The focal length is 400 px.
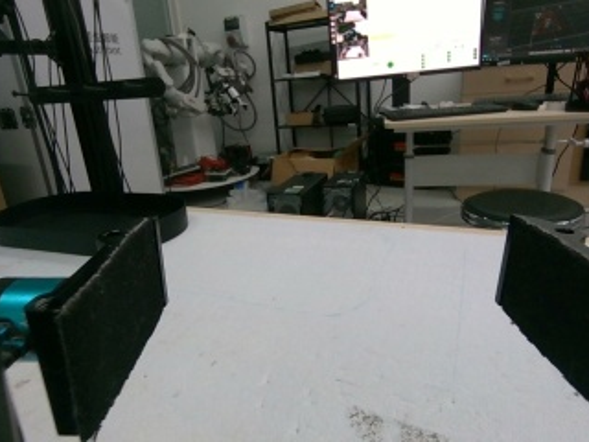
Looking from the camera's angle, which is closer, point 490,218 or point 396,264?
point 396,264

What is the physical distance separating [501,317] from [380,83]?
308.0cm

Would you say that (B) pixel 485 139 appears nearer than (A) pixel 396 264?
No

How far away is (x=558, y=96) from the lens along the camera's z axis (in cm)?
152.6

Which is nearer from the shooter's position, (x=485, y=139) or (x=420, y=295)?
(x=420, y=295)

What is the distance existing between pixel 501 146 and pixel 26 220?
240.1 centimetres

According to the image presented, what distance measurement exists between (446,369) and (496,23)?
70.18 inches

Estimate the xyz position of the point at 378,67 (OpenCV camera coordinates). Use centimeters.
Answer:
(35.2, -64.9, 168.8)

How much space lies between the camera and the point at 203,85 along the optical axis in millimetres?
3050

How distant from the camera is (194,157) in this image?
3.151 meters

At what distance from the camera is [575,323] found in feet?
0.245

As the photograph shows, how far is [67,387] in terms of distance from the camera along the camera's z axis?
6.0 cm

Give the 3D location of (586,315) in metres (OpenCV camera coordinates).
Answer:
(0.052, 0.017, 0.072)

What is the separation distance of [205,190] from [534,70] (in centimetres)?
228.9

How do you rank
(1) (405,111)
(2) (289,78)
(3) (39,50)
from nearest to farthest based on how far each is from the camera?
(3) (39,50)
(1) (405,111)
(2) (289,78)

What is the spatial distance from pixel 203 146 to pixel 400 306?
3103mm

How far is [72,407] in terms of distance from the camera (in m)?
0.061

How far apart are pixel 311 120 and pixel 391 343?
3012mm

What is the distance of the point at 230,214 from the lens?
1.833 ft

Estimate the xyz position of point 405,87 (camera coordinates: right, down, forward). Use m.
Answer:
(0.498, -0.598, 1.794)

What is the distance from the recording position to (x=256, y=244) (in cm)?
45.5

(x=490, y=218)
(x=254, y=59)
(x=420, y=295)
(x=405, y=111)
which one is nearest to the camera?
(x=420, y=295)

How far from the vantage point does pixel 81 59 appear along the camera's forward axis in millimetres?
1333
